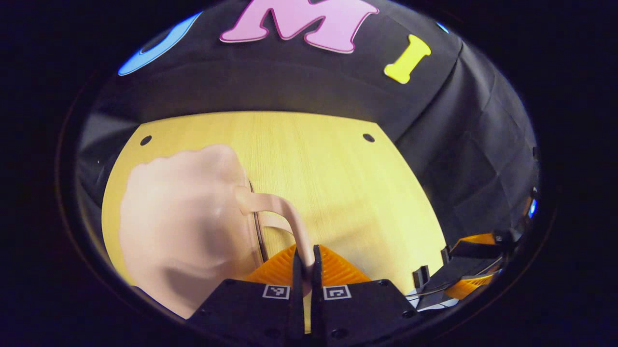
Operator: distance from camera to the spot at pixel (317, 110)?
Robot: around 19.3 inches
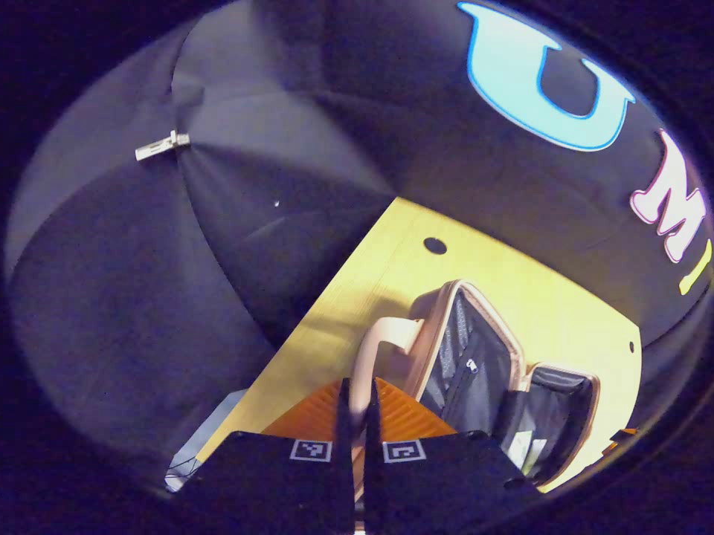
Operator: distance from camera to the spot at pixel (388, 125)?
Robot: around 15.1 inches
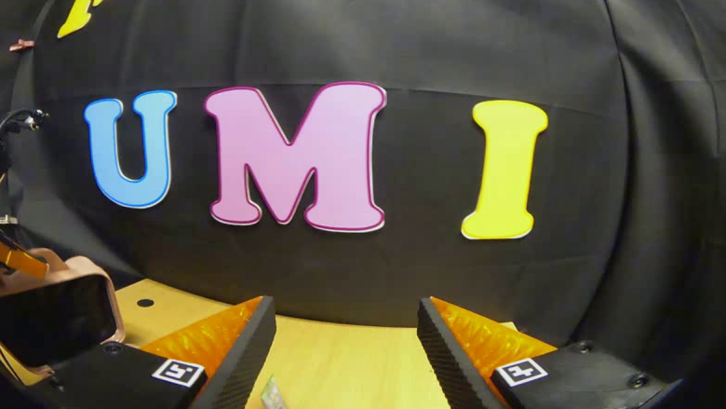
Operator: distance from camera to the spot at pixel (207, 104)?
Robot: around 20.4 inches
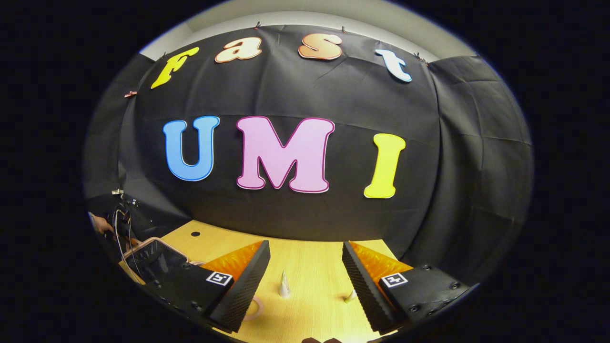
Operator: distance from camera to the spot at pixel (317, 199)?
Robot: around 23.7 inches
